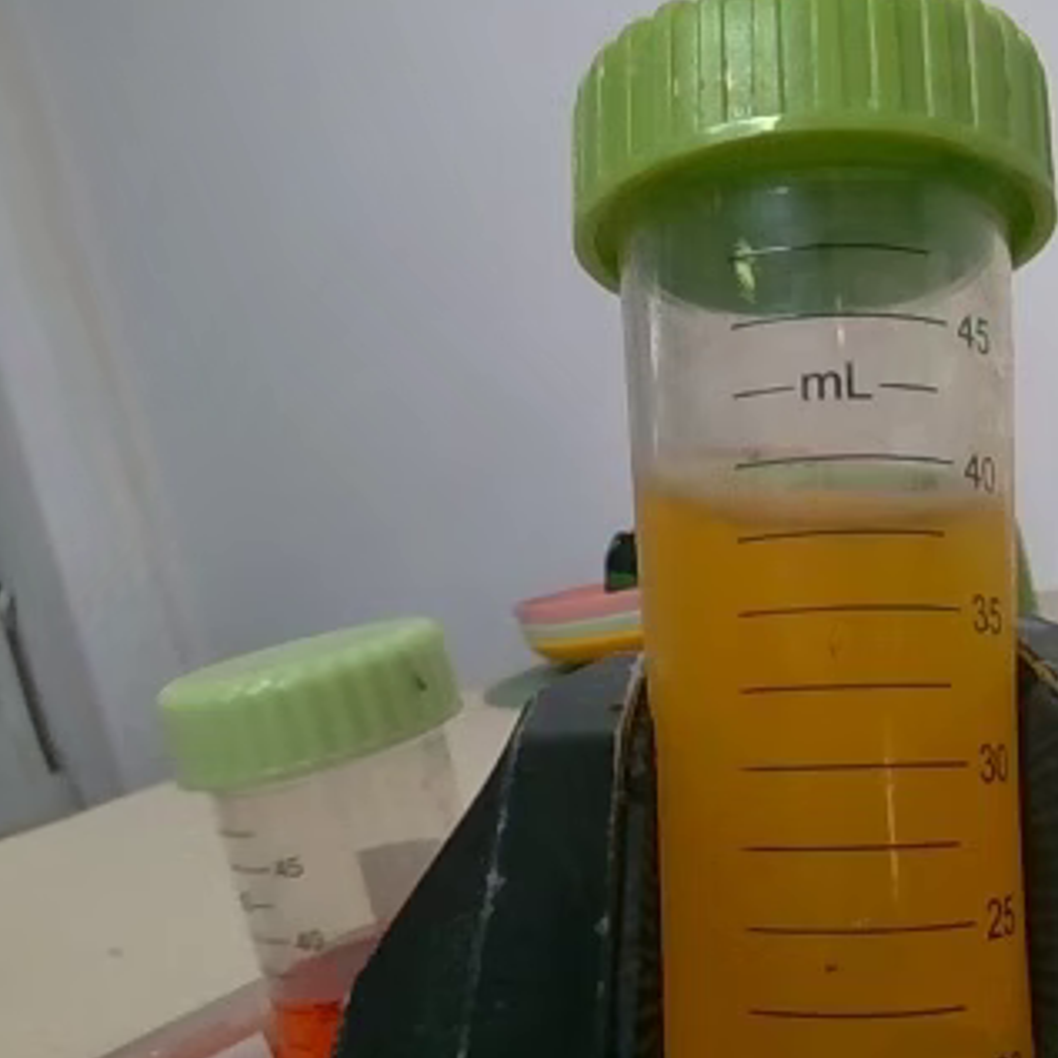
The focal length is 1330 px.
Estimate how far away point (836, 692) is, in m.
0.082
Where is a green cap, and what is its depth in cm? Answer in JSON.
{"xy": [819, 65], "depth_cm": 7.8}
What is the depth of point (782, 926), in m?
0.082
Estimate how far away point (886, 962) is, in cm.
8.1
